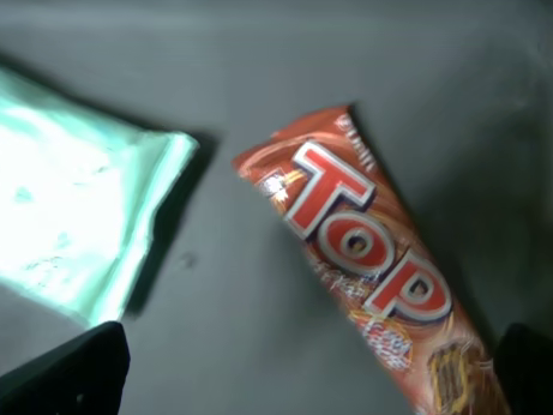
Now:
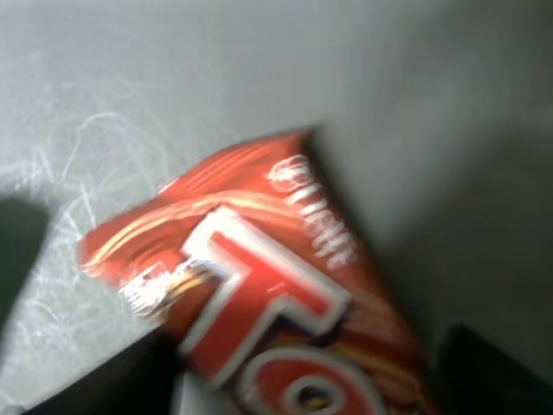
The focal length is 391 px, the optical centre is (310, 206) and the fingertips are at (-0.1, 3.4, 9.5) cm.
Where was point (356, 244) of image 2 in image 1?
[377, 163]
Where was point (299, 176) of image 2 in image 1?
[349, 124]
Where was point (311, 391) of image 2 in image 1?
[355, 239]
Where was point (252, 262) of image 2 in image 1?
[326, 166]
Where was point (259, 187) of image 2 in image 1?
[330, 129]
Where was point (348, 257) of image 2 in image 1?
[373, 166]
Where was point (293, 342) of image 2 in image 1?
[347, 209]
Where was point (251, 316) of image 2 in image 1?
[326, 195]
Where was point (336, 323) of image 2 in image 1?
[369, 198]
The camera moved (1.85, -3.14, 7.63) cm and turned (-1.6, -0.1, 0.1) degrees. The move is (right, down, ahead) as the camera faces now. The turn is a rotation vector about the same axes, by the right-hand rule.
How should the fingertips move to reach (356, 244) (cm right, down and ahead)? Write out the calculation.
Match in image 1: (377, 163)
Lens distortion: small
Without the rotation = (377, 163) rotated by (1.6, 0.1, -0.1) degrees = (378, 152)
Parallax in y = 152 − 244 = -92 px
Pixels from centre = 152 − 206 = -54 px
Depth = (focal length × move down − pixels from centre × move ahead) ÷ parallax = (391 × (-3.14) − (-54) × 7.63) ÷ (-92) = (-1227.74 − (-412.02)) ÷ (-92) = -815.72 ÷ (-92) = 8.9 cm
Right of the camera = (x − centre x) × depth ÷ focal length = (356 − 310) × 8.9 ÷ 391 = 1.0 cm
Down from the camera = (y − centre y) × depth ÷ focal length = (244 − 206) × 8.9 ÷ 391 = 0.9 cm
Offset = (right, down, depth) − fingertips = (1.0, 0.9, 8.9) − (-0.1, 3.4, 9.5) = (1.1, -2.5, -0.6) cm
Is that point where the fingertips would close? no
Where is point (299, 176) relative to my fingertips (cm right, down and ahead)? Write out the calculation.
Match in image 1: (349, 124)
Lens distortion: small
Without the rotation = (349, 124) rotated by (1.6, 0.1, -0.1) degrees = (350, 112)
Parallax in y = 112 − 176 = -64 px
Pixels from centre = 112 − 206 = -94 px
Depth = (focal length × move down − pixels from centre × move ahead) ÷ parallax = (391 × (-3.14) − (-94) × 7.63) ÷ (-64) = (-1227.74 − (-717.22)) ÷ (-64) = -510.52 ÷ (-64) = 8.0 cm
Right of the camera = (x − centre x) × depth ÷ focal length = (299 − 310) × 8.0 ÷ 391 = -0.2 cm
Down from the camera = (y − centre y) × depth ÷ focal length = (176 − 206) × 8.0 ÷ 391 = -0.6 cm
Offset = (right, down, depth) − fingertips = (-0.2, -0.6, 8.0) − (-0.1, 3.4, 9.5) = (-0.1, -4.0, -1.5) cm
Is that point where the fingertips would close? no
